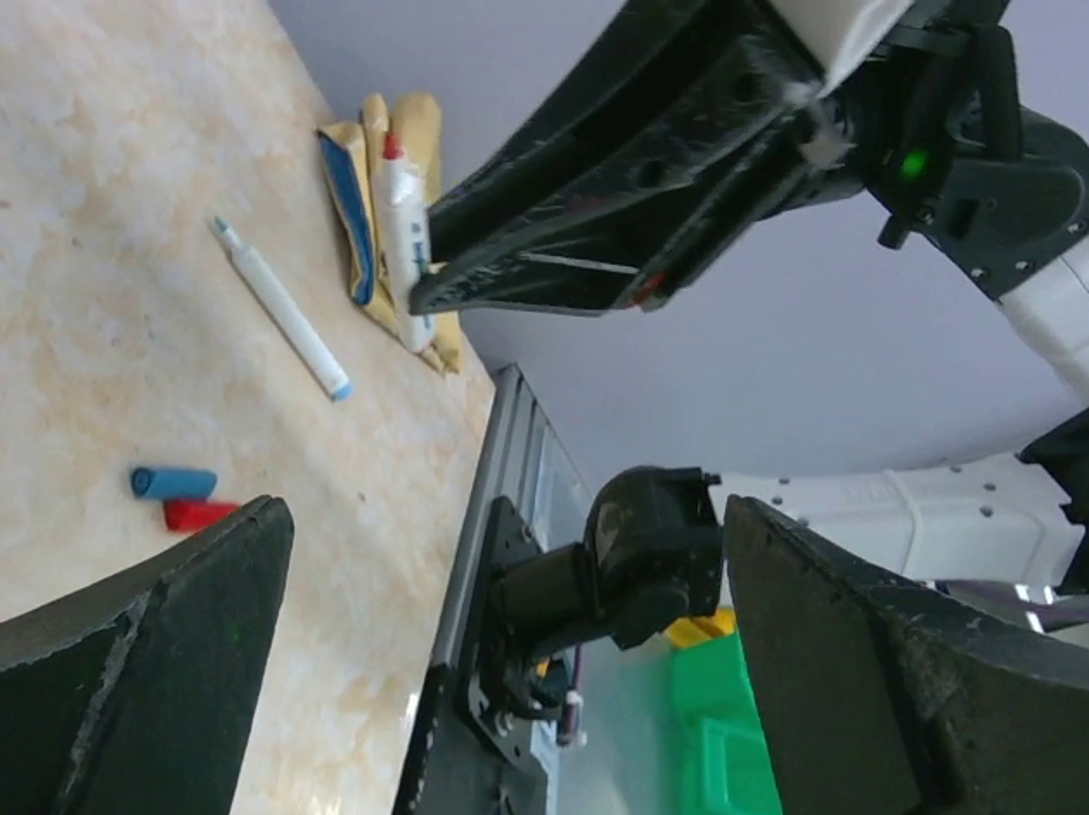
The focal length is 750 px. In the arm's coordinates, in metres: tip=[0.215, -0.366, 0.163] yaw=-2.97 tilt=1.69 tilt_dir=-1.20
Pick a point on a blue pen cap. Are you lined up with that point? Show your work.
Blue pen cap: at (158, 483)
Spot straight below the gripper: (19, 731)
Error right in the image ≈ -0.003 m
Error up in the image ≈ 0.093 m
Image right, in the arm's axes = (cos(yaw), sin(yaw)) = (cos(-2.97), sin(-2.97)) = (-0.985, -0.171)
Image up, in the arm's axes = (-sin(yaw), cos(yaw)) = (0.171, -0.985)
Move = error right × image right + error up × image up = -0.003 × (-0.985, -0.171) + 0.093 × (0.171, -0.985) = (0.019, -0.091) m
New position = tip + move = (0.215, -0.366) + (0.019, -0.091) = (0.234, -0.457) m
Distance to move = √(0.019² + (-0.091)²) = 0.093 m
Lined up (within 0.02 m)? 0.093 ≥ 0.02, so no
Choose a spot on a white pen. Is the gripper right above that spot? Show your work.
White pen: at (250, 263)
Spot straight below the gripper: (19, 731)
Error right in the image ≈ -0.021 m (as if seen from straight overhead; perspective puts the point's pixel right of the landing spot)
Error up in the image ≈ 0.238 m
Image right, in the arm's axes = (cos(yaw), sin(yaw)) = (cos(-2.97), sin(-2.97)) = (-0.985, -0.171)
Image up, in the arm's axes = (-sin(yaw), cos(yaw)) = (0.171, -0.985)
Move = error right × image right + error up × image up = -0.021 × (-0.985, -0.171) + 0.238 × (0.171, -0.985) = (0.061, -0.231) m
New position = tip + move = (0.215, -0.366) + (0.061, -0.231) = (0.276, -0.597) m
Distance to move = √(0.061² + (-0.231)²) = 0.239 m
Lined up (within 0.02 m)? 0.239 ≥ 0.02, so no
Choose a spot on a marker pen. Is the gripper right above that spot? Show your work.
Marker pen: at (402, 224)
Spot straight below the gripper: (19, 731)
Error right in the image ≈ -0.032 m (as if seen from straight overhead; perspective puts the point's pixel right of the landing spot)
Error up in the image ≈ 0.105 m
Image right, in the arm's axes = (cos(yaw), sin(yaw)) = (cos(-2.97), sin(-2.97)) = (-0.985, -0.171)
Image up, in the arm's axes = (-sin(yaw), cos(yaw)) = (0.171, -0.985)
Move = error right × image right + error up × image up = -0.032 × (-0.985, -0.171) + 0.105 × (0.171, -0.985) = (0.049, -0.098) m
New position = tip + move = (0.215, -0.366) + (0.049, -0.098) = (0.264, -0.464) m
Distance to move = √(0.049² + (-0.098)²) = 0.110 m
Lined up (within 0.02 m)? 0.110 ≥ 0.02, so no
